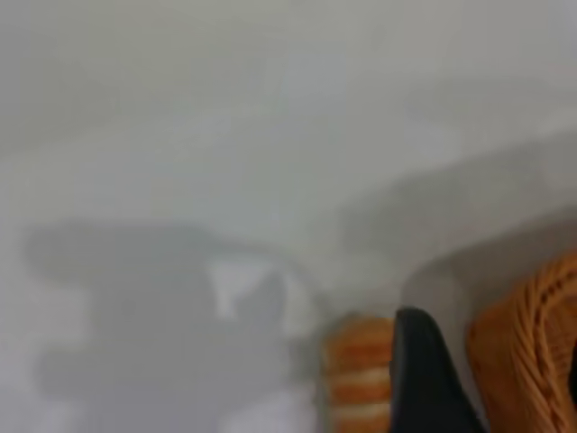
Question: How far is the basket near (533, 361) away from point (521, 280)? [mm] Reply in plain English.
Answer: Measured in 3D, the distance from the basket near (533, 361) to point (521, 280) is 115 millimetres.

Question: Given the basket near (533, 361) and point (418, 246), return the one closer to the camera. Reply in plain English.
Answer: In this photo, of the basket near (533, 361) and point (418, 246), the one closer to the camera is the basket near (533, 361).

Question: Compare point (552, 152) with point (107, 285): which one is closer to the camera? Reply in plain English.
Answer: Looking at point (552, 152) and point (107, 285), what sits nearer the lens is point (107, 285).

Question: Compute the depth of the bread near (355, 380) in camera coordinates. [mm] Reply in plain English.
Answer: The z-distance from the camera to the bread near (355, 380) is 286 millimetres.

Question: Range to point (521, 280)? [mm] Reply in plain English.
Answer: The distance from the camera to point (521, 280) comes out to 355 millimetres.

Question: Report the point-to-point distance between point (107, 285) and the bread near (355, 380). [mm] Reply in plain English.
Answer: The segment joining point (107, 285) and the bread near (355, 380) has a length of 140 millimetres.

